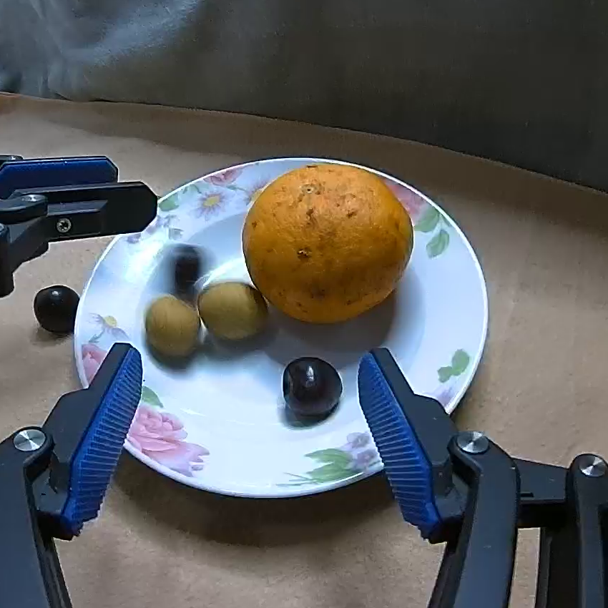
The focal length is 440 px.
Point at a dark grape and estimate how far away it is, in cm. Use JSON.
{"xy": [312, 385], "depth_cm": 15.6}
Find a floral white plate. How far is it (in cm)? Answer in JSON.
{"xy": [213, 424], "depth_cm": 16.0}
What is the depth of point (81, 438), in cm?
7.7
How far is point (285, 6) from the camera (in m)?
0.23
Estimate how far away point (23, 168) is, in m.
0.16
